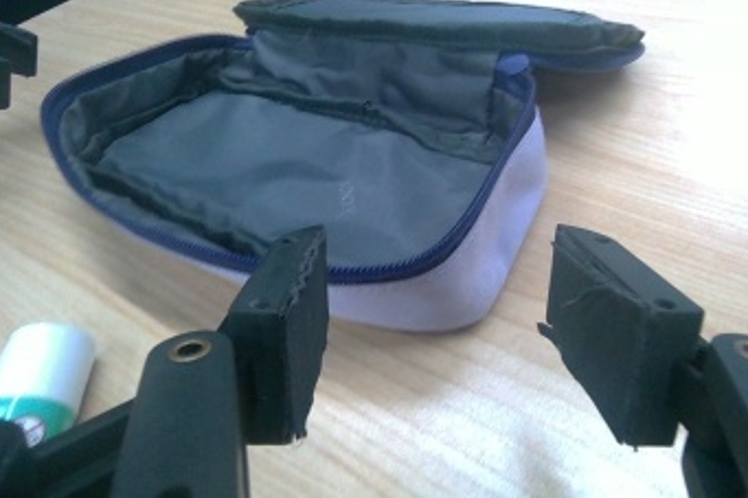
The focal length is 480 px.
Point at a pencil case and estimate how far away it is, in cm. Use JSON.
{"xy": [343, 119], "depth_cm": 23.9}
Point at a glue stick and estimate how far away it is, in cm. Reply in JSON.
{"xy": [31, 395], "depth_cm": 14.4}
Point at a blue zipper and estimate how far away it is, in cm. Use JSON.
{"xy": [148, 58], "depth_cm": 24.7}
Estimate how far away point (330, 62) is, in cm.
25.1
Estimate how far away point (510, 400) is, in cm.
14.2
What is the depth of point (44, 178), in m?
0.259
